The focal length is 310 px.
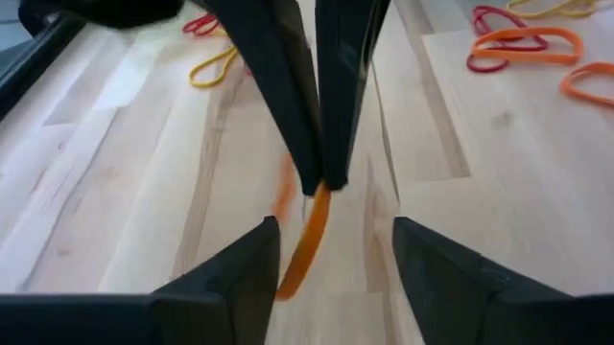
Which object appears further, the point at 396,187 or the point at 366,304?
the point at 396,187

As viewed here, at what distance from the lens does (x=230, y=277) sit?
6.5 cm

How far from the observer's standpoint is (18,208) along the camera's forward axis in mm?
226

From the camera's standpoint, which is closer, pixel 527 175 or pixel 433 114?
pixel 527 175

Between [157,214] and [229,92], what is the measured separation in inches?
4.75

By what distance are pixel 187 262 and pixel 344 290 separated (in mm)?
91

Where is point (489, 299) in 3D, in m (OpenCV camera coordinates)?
(0.034, 0.023, 0.058)

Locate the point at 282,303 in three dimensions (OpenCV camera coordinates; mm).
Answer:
(-14, 64, 155)

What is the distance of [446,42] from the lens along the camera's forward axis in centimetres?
25.9

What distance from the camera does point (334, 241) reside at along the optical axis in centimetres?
17.0

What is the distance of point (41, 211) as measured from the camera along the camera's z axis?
0.22 m

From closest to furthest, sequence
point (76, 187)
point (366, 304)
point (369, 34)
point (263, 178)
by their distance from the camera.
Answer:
point (369, 34)
point (366, 304)
point (263, 178)
point (76, 187)

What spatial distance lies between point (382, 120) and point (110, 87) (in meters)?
0.27

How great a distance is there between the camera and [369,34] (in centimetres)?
8.3

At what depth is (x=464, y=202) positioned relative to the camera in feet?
0.56

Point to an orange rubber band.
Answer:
(305, 241)

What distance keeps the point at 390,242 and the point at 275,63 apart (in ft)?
0.38

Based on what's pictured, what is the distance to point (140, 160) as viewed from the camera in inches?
9.24
